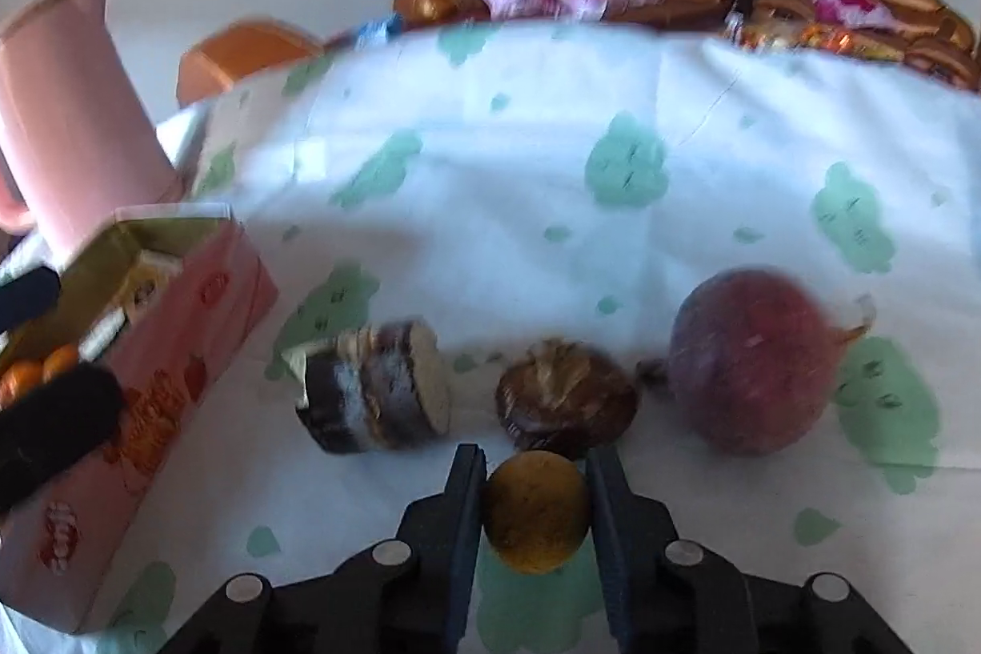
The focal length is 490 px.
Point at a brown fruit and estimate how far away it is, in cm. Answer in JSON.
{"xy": [566, 396], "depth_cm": 13.2}
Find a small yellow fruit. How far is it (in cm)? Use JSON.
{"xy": [536, 523], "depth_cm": 10.2}
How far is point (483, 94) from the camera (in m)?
0.271
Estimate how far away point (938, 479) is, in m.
0.112
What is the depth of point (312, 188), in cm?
28.4
